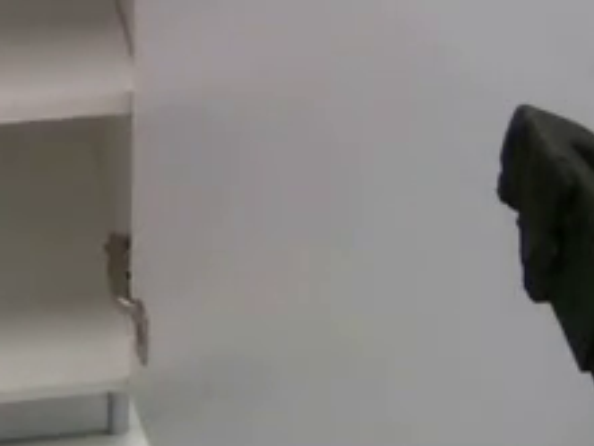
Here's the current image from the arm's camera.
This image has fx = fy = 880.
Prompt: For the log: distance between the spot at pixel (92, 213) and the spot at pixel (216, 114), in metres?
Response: 0.427 m

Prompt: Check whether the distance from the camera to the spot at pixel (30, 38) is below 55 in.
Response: yes

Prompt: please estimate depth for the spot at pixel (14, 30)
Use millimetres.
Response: 562 mm

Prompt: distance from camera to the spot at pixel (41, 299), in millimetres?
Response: 742 mm

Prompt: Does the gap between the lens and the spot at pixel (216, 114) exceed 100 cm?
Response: no

